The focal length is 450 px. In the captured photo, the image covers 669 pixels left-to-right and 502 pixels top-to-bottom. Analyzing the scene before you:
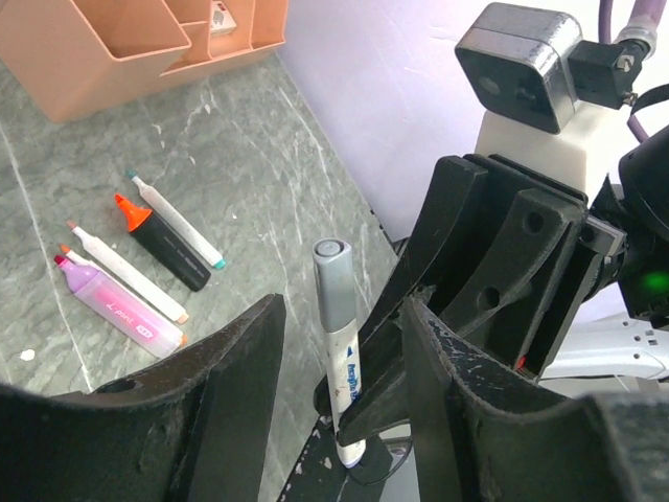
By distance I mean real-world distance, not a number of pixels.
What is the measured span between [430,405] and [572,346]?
0.423 m

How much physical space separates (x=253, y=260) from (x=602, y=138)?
0.356 meters

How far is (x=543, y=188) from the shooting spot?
16.8 centimetres

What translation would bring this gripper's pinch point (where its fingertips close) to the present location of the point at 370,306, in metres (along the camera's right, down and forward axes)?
(0.047, 0.058, 0.465)

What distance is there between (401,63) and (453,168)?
0.499 m

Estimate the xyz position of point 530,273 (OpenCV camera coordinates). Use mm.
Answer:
(72, 8, 161)

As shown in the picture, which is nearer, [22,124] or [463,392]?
[463,392]

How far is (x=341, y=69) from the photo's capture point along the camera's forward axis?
664 millimetres

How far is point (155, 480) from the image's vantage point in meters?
0.062

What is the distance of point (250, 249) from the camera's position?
46.7cm

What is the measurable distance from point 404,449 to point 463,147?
0.423 m

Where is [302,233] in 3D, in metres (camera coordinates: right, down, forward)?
(-0.037, -0.021, 0.547)

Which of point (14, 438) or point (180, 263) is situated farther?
point (180, 263)

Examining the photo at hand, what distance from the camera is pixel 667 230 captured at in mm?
202

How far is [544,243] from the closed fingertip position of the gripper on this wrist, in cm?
7.5

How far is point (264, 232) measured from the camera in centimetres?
49.3

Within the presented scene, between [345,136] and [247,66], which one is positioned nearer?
[247,66]

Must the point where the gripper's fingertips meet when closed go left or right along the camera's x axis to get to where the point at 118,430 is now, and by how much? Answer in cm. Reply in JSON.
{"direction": "left", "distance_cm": 2.7}

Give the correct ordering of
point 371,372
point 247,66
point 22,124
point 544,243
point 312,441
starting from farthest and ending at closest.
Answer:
point 247,66 > point 312,441 > point 22,124 > point 371,372 > point 544,243

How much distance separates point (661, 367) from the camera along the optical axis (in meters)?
0.424

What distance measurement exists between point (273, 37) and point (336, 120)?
0.585ft

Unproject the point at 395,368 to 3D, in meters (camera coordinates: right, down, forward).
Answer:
(0.024, 0.046, 0.174)

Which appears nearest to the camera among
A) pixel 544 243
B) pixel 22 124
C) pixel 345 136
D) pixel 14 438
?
pixel 14 438

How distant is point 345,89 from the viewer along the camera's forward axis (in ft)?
2.224

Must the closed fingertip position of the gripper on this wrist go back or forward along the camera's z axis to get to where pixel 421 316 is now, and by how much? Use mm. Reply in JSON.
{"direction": "back", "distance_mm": 30}

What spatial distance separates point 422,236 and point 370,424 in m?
0.080

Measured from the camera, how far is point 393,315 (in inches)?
7.44
